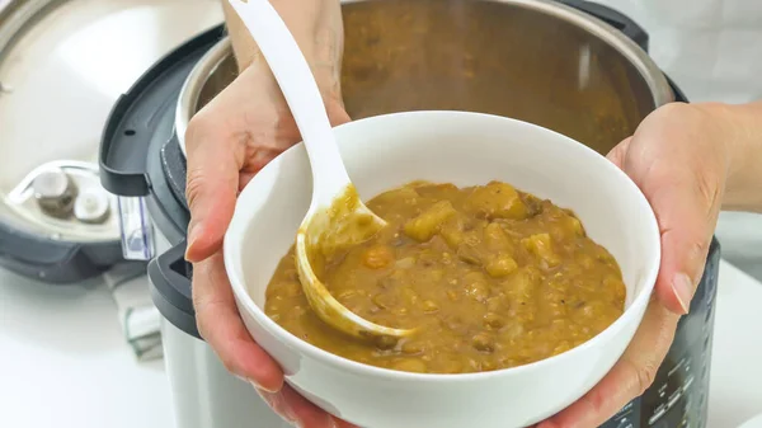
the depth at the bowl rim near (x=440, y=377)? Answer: ~49.8 cm
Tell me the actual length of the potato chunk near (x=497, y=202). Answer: ~2.6 cm
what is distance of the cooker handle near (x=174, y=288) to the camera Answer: ~61.0 cm
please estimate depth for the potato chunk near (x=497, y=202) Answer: ~61.7 cm
